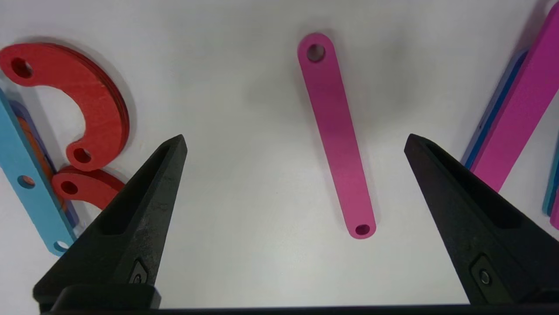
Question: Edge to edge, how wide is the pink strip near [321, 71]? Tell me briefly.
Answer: The pink strip near [321, 71] has a width of 0.7 in.

